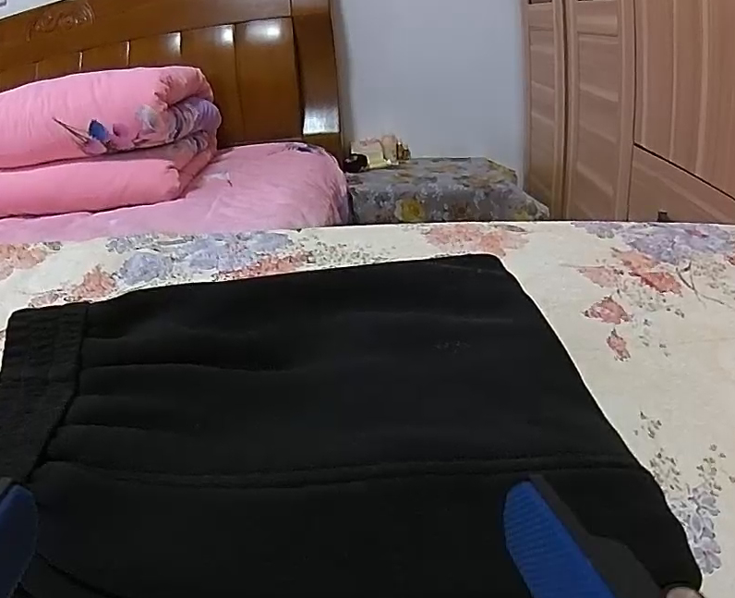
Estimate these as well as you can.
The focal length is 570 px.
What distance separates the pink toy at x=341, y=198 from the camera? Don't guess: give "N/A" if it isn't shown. N/A
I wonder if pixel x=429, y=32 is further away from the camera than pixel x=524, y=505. yep
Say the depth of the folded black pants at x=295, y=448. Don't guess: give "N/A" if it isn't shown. ~213 mm
